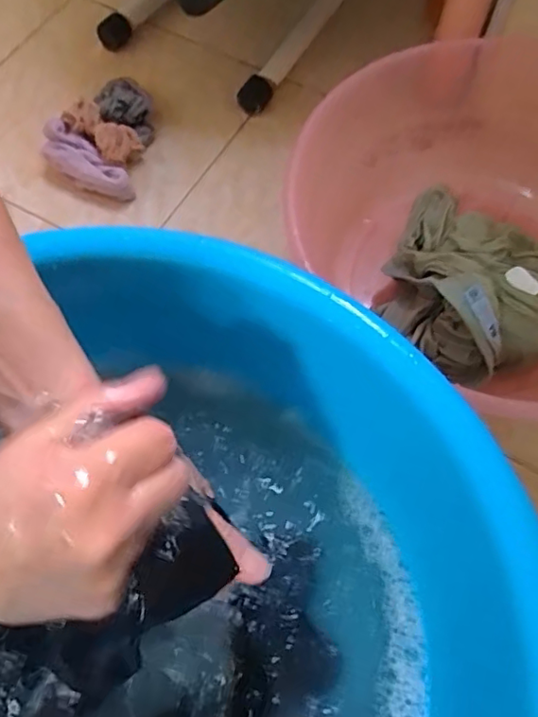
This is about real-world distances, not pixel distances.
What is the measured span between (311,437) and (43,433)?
22.7cm

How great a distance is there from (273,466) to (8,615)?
224 mm

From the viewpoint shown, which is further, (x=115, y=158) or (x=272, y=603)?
(x=115, y=158)

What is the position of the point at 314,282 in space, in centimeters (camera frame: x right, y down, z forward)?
(2.8, -4.7, 36.2)

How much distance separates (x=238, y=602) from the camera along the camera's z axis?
38.6 cm

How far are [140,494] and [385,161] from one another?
1.459 ft

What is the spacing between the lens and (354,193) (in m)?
0.58

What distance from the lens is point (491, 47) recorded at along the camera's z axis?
0.51 meters

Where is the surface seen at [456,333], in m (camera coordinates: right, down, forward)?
(0.149, -0.020, 0.461)

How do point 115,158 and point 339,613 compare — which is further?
point 115,158

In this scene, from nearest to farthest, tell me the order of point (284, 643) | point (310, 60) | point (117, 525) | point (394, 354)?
1. point (117, 525)
2. point (394, 354)
3. point (284, 643)
4. point (310, 60)

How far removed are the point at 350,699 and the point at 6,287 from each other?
1.068 feet

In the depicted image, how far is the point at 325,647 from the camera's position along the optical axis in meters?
0.38

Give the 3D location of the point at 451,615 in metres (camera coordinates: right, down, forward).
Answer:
(0.115, 0.162, 0.363)

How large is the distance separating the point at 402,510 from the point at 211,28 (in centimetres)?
60.9

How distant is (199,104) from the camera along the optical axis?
0.66m

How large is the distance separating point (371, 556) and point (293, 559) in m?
0.05

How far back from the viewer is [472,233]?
49.8 cm

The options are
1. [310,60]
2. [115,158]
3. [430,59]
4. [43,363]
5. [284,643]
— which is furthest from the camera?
[310,60]

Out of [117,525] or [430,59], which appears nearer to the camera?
[117,525]

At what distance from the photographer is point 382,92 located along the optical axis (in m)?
0.53

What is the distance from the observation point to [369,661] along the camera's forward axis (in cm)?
38.0

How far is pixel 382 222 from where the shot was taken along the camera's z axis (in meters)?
0.60
